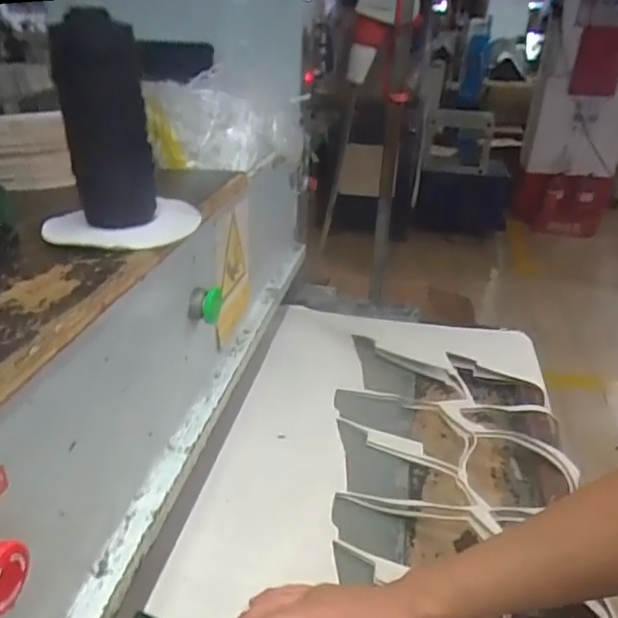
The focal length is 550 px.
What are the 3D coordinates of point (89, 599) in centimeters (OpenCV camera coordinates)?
(-16.4, 21.7, 40.8)

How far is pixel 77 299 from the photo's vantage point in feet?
1.214

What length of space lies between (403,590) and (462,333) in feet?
1.737

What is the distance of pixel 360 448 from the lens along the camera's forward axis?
713 millimetres

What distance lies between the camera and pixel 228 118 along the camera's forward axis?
0.773m

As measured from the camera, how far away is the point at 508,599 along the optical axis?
0.449 metres

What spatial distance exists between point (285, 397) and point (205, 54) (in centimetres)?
70.3

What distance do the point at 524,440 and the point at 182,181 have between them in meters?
0.539

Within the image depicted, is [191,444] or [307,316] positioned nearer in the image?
[191,444]

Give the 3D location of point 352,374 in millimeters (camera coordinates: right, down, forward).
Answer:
(66, 99, 835)

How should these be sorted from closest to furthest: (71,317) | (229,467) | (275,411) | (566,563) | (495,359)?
(71,317) < (566,563) < (229,467) < (275,411) < (495,359)

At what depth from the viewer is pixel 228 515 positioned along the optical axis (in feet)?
2.005

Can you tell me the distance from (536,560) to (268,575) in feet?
0.849

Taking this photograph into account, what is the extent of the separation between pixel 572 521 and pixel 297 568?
0.275 m

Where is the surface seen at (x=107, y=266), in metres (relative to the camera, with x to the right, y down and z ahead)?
(-0.155, -0.033, 0.419)

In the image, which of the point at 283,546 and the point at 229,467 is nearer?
the point at 283,546

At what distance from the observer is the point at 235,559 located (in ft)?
1.852

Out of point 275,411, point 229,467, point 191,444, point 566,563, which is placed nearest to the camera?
point 566,563

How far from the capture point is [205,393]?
0.655 metres

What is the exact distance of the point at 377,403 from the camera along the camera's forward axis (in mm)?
784

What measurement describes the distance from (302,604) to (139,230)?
1.141ft

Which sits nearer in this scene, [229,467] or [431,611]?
[431,611]

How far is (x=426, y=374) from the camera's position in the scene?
0.838m
